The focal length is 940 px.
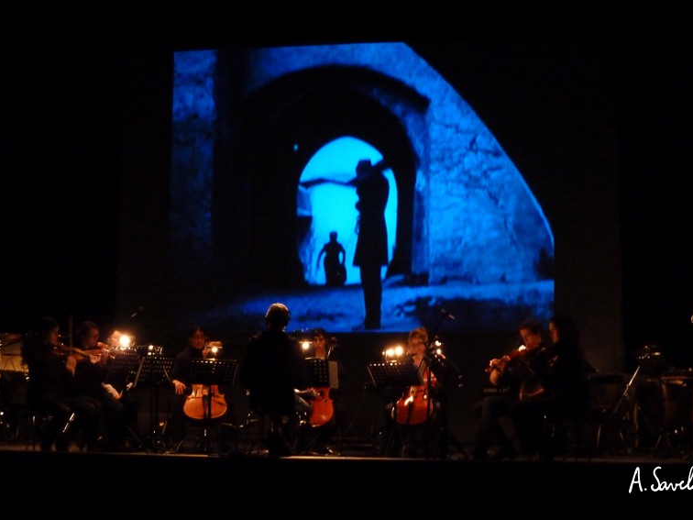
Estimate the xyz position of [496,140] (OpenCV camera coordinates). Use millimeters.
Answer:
(1718, -1366, 10833)

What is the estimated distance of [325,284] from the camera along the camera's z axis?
11.1 meters

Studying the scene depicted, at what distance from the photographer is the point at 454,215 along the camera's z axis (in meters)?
10.8

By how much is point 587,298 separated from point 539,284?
54 centimetres

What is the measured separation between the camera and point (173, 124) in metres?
11.7

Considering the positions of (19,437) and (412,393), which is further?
(19,437)

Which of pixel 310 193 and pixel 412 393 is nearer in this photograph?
pixel 412 393

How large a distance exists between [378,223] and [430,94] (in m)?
1.64

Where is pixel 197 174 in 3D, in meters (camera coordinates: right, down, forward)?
(-1.82, -1.04, 11.53)

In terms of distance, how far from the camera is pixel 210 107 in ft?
37.9

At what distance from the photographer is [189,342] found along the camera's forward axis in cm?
995

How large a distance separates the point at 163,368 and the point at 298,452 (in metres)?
1.60

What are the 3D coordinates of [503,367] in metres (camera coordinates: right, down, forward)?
(1.42, 0.97, 8.52)

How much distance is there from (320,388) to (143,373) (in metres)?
1.85

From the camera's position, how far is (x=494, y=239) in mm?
10646

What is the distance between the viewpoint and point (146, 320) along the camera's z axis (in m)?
11.5

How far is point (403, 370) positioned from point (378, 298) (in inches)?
98.9

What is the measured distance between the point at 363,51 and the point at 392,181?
161cm

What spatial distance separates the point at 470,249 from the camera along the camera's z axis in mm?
10715

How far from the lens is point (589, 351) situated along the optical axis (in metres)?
10.4

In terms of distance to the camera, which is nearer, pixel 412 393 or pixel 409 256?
pixel 412 393
